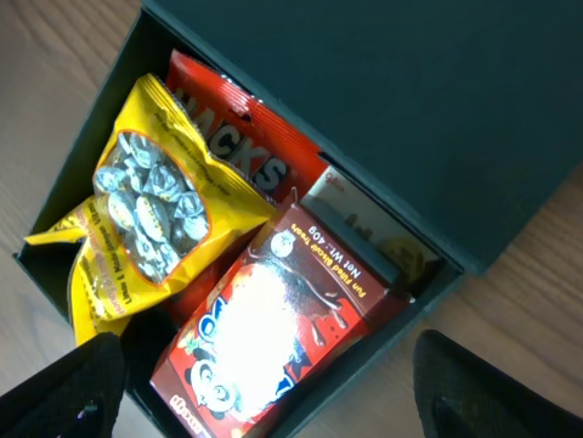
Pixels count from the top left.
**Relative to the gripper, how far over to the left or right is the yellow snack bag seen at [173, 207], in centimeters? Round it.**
Left: 5 centimeters

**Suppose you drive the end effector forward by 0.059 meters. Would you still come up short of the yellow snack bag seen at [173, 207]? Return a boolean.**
True

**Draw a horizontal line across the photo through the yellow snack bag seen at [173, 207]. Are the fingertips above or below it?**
Below

